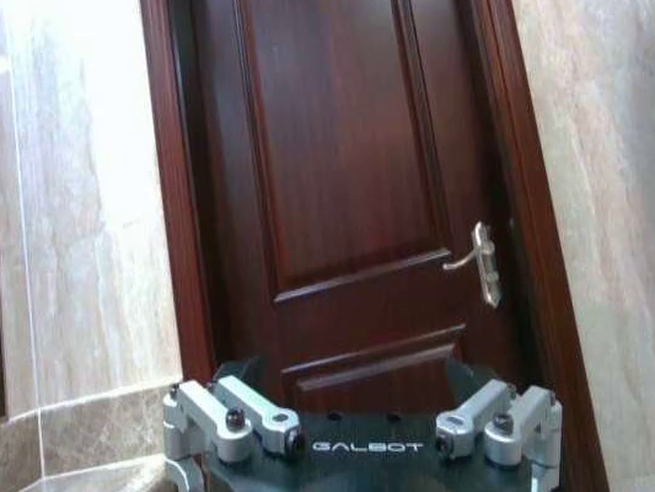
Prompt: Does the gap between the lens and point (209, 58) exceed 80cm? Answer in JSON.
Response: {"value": true}

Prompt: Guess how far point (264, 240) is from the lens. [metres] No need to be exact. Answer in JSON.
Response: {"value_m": 1.02}

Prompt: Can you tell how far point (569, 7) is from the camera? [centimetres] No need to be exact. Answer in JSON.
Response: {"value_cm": 82}

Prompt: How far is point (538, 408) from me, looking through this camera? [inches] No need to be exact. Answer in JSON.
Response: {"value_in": 6}

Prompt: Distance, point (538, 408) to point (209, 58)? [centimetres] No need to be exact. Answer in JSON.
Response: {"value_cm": 110}

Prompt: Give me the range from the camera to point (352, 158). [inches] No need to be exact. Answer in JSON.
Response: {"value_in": 39}

